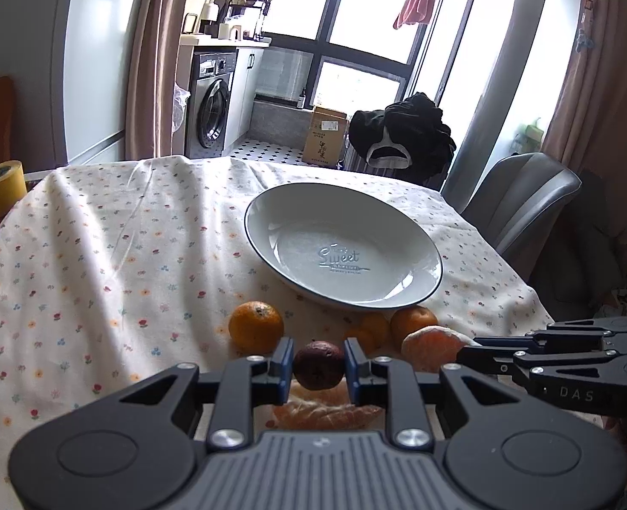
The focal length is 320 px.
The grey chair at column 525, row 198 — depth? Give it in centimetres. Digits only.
98.5
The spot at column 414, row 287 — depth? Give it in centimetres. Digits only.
29.9
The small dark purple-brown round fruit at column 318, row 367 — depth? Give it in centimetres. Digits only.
13.1
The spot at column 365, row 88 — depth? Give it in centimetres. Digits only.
257.7
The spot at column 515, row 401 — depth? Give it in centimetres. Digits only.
6.5
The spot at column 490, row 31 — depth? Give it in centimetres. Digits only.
117.1
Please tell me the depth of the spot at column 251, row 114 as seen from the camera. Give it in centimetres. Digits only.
262.8
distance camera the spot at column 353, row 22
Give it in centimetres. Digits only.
216.3
